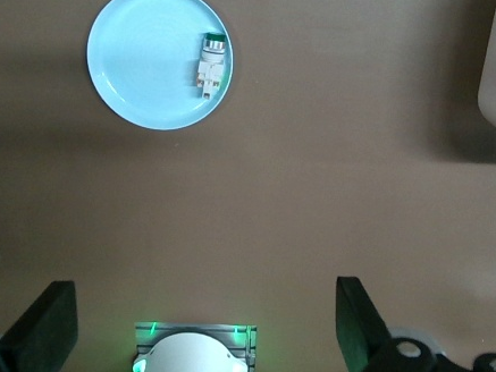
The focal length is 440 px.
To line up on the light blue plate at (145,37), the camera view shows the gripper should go up.
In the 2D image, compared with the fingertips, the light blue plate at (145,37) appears higher.
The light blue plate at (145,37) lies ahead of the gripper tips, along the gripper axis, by 41.1 cm.
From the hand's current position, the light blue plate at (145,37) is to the left.
